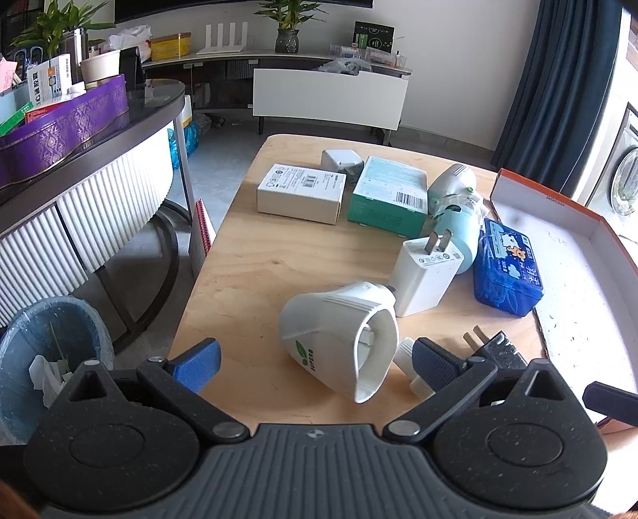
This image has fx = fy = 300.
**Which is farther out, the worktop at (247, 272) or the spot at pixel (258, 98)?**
spot at pixel (258, 98)

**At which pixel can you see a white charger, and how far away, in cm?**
(425, 276), 17.9 centimeters

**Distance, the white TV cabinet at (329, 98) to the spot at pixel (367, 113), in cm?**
16.4

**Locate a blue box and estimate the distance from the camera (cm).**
(509, 272), 20.7 centimeters

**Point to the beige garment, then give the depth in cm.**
not in this picture

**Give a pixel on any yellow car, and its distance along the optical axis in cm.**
no yellow car visible

